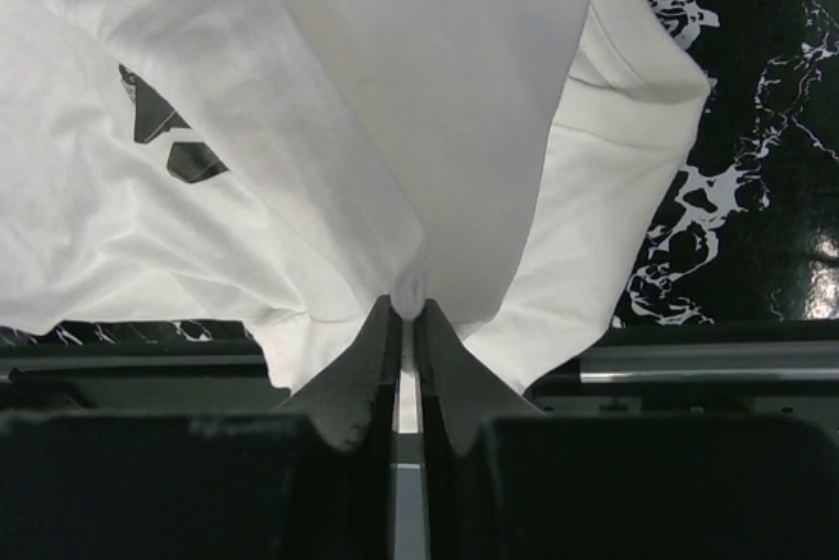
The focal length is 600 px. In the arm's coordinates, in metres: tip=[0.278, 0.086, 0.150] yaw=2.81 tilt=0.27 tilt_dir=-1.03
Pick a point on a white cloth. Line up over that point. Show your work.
White cloth: pixel (359, 26)
Going straight down, the gripper lands at: (454, 152)
Error right in the image ≈ -0.036 m
Error up in the image ≈ 0.035 m
Image right, in the arm's axes = (cos(yaw), sin(yaw)) = (cos(2.81), sin(2.81)) = (-0.946, 0.326)
Image up, in the arm's axes = (-sin(yaw), cos(yaw)) = (-0.326, -0.946)
Move = error right × image right + error up × image up = -0.036 × (-0.946, 0.326) + 0.035 × (-0.326, -0.946) = (0.023, -0.045) m
Target = tip + move = (0.278, 0.086) + (0.023, -0.045) = (0.301, 0.041) m
Distance to move = √(0.023² + (-0.045)²) = 0.051 m
Lined up before the move (within 0.02 m)? 0.051 ≥ 0.02, so no
